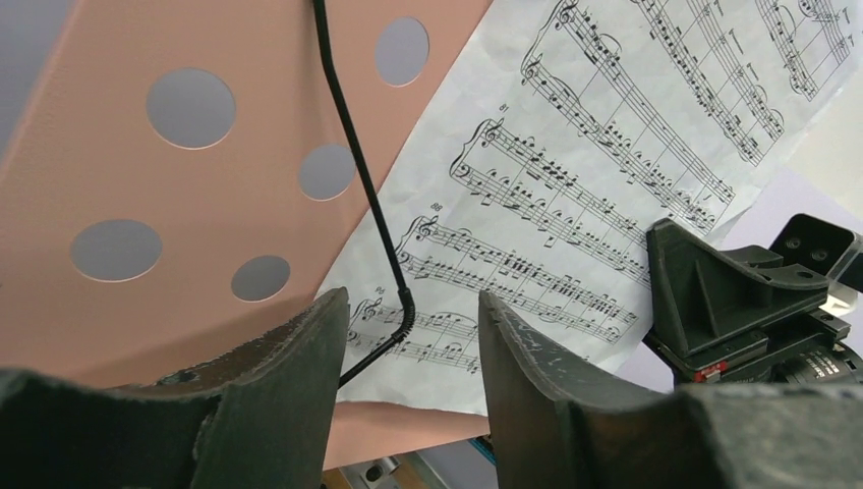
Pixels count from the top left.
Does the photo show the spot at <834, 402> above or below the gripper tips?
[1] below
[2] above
1

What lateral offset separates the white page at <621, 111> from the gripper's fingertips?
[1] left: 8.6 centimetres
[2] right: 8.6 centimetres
2

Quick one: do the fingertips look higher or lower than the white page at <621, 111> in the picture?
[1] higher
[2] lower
2

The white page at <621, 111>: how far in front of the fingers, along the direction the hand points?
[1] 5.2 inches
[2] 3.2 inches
2

